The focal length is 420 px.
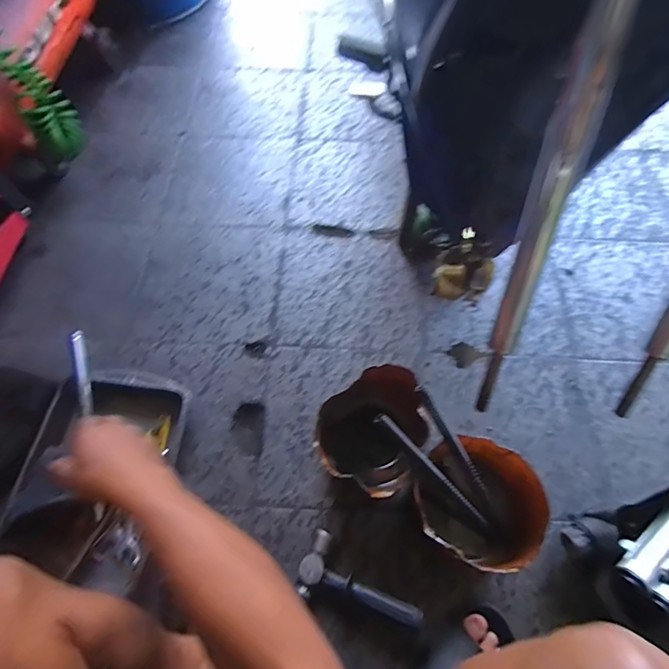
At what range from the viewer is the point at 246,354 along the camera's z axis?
833 millimetres

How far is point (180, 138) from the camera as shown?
1104mm

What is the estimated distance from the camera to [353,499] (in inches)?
27.83

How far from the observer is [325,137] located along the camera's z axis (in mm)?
1087

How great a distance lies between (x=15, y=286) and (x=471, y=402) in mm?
959

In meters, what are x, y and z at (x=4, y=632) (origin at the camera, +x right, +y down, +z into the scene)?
(-0.212, 0.192, 0.267)

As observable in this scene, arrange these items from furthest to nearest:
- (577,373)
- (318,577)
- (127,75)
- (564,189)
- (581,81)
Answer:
(127,75), (577,373), (318,577), (564,189), (581,81)

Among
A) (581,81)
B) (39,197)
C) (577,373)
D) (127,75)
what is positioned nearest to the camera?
(581,81)

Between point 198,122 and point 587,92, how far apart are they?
43.08 inches

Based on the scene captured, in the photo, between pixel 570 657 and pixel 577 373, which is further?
pixel 577 373

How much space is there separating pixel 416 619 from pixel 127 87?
1425 mm

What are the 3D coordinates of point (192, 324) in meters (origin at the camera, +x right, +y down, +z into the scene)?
(-0.292, -0.021, 0.857)

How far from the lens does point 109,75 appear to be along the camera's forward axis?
3.810 ft

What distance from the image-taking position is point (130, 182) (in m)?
1.04

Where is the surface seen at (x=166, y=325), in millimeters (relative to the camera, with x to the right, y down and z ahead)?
(-343, -19, 852)

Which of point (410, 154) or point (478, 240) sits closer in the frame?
point (478, 240)

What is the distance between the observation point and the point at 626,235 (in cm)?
94.2

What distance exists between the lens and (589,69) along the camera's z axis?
0.26 m

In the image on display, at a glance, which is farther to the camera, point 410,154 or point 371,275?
point 371,275

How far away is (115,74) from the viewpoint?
1175 mm

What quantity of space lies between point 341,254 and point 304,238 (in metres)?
0.10

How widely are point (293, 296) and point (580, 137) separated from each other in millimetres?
662

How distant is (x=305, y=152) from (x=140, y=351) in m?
0.63
